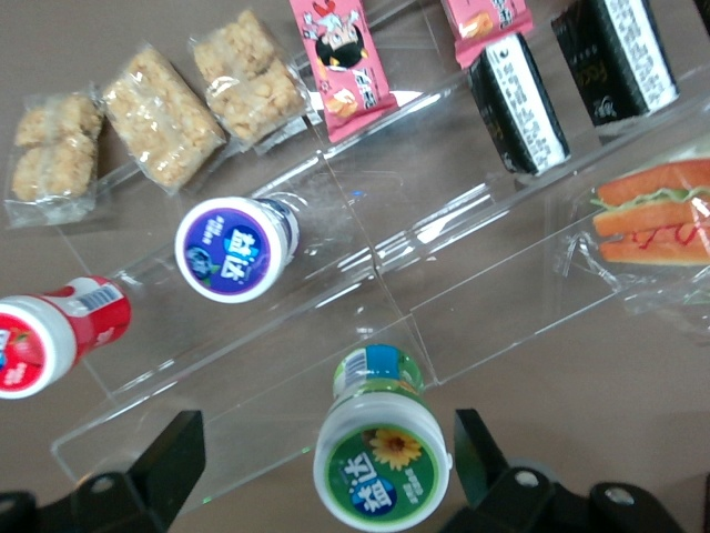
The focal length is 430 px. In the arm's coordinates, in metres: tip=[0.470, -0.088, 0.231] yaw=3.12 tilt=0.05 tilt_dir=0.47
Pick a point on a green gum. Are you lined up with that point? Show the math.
Green gum: pixel (382, 453)
Going straight down, the gripper lands at: (361, 285)
Gap right in the image ≈ 0.017 m
Gap up in the image ≈ -0.022 m
Image right, in the arm's axes = (cos(yaw), sin(yaw)) = (cos(3.12), sin(3.12)) = (-1.000, 0.022)
Image up, in the arm's axes = (-sin(yaw), cos(yaw)) = (-0.022, -1.000)
Move = gap right · image right + gap up · image up = 0.017 · (-1.000, 0.022) + (-0.022) · (-0.022, -1.000) = (-0.017, 0.022) m
New position = tip + move = (0.470, -0.088) + (-0.017, 0.022) = (0.453, -0.066) m
Distance to move = √((-0.017)² + 0.022²) = 0.028 m
Lined up (within 0.02 m)? 0.028 ≥ 0.02, so no
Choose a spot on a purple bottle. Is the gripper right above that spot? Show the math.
Purple bottle: pixel (235, 249)
Going straight down, the gripper lands at: (361, 285)
Gap right in the image ≈ -0.056 m
Gap up in the image ≈ 0.054 m
Image right, in the arm's axes = (cos(yaw), sin(yaw)) = (cos(3.12), sin(3.12)) = (-1.000, 0.022)
Image up, in the arm's axes = (-sin(yaw), cos(yaw)) = (-0.022, -1.000)
Move = gap right · image right + gap up · image up = -0.056 · (-1.000, 0.022) + 0.054 · (-0.022, -1.000) = (0.055, -0.055) m
New position = tip + move = (0.470, -0.088) + (0.055, -0.055) = (0.525, -0.143) m
Distance to move = √(0.055² + (-0.055)²) = 0.078 m
Lined up (within 0.02 m)? 0.078 ≥ 0.02, so no
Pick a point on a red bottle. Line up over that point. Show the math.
Red bottle: pixel (50, 334)
Going straight down, the gripper lands at: (361, 285)
Gap right in the image ≈ -0.161 m
Gap up in the image ≈ 0.009 m (measured parallel to the ground, though from here the point appears below the landing spot)
Image right, in the arm's axes = (cos(yaw), sin(yaw)) = (cos(3.12), sin(3.12)) = (-1.000, 0.022)
Image up, in the arm's axes = (-sin(yaw), cos(yaw)) = (-0.022, -1.000)
Move = gap right · image right + gap up · image up = -0.161 · (-1.000, 0.022) + 0.009 · (-0.022, -1.000) = (0.161, -0.013) m
New position = tip + move = (0.470, -0.088) + (0.161, -0.013) = (0.631, -0.101) m
Distance to move = √(0.161² + (-0.013)²) = 0.162 m
Lined up already (within 0.02 m)? 0.162 ≥ 0.02, so no
